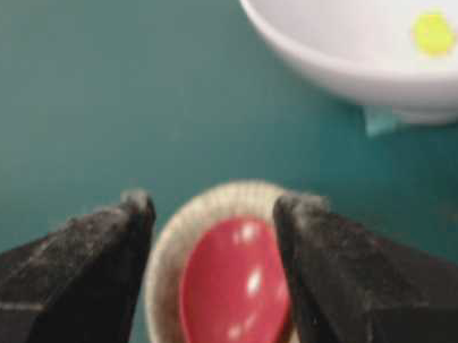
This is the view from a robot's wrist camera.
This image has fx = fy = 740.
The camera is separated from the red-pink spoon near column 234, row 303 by 25 centimeters.
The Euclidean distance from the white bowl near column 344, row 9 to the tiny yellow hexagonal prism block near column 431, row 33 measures 5 centimeters.
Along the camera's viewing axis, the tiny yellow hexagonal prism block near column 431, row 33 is 31 centimeters out.
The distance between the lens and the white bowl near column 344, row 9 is 34 centimeters.
